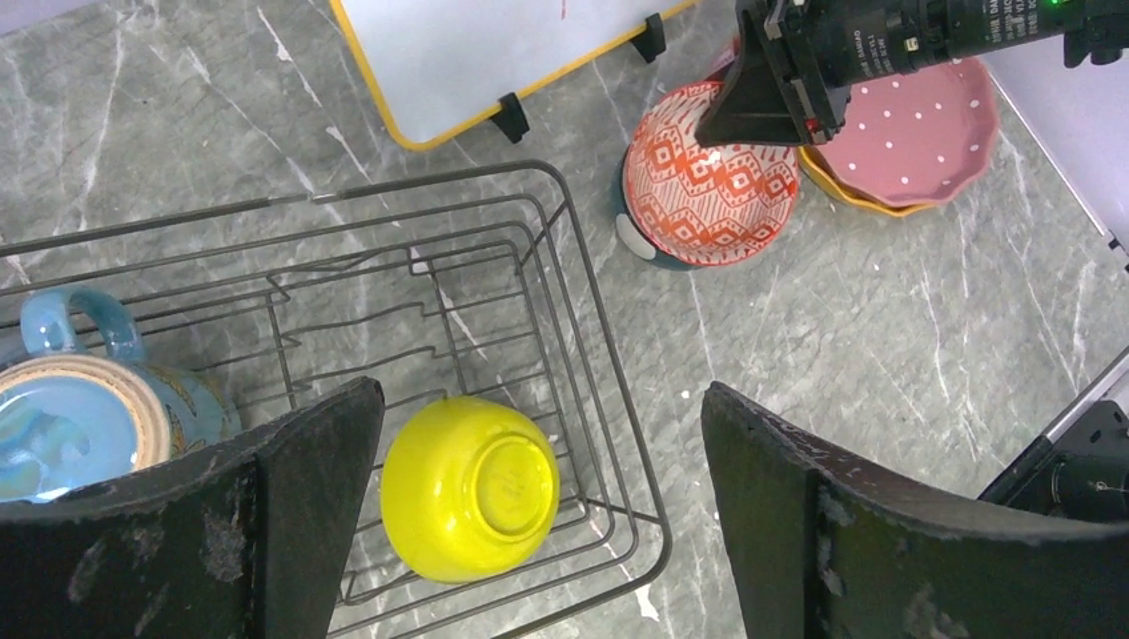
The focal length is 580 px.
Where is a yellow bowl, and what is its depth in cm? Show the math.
Position in the image: (467, 479)
Opposite edges: (469, 397), (469, 581)
Apparent span = 581 - 397 = 184 px
Physical span: about 10.3 cm
Distance from the camera = focal length * physical span / apparent span = 580 * 10.3 / 184 = 32.5 cm
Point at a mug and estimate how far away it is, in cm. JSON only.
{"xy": [111, 413], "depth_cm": 24.9}
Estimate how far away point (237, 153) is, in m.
0.416
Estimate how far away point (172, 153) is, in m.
0.406
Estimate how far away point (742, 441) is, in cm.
11.5
